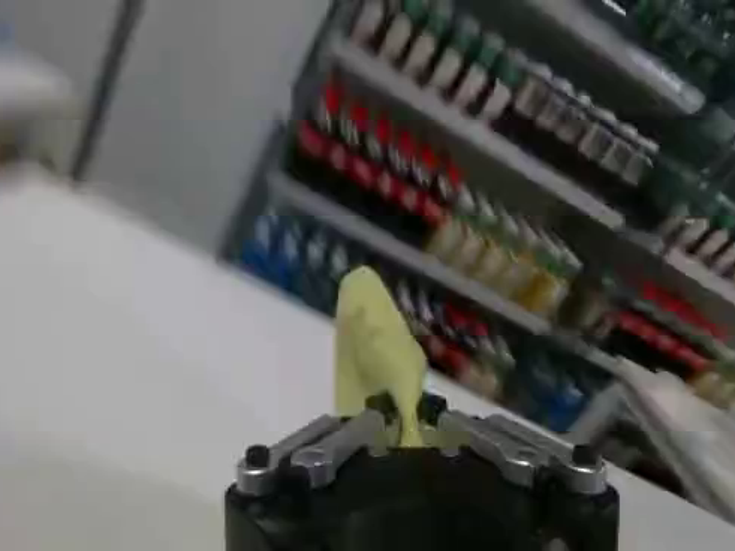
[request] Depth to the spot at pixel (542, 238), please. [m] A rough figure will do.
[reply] 1.43 metres
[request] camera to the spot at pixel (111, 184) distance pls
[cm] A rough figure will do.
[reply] 189 centimetres
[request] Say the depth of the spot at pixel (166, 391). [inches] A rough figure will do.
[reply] 16 inches
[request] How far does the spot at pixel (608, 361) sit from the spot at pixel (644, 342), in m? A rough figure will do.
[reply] 0.24 metres
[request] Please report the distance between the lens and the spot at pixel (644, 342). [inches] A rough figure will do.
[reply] 59 inches
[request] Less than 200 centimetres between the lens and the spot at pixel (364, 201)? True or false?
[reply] true
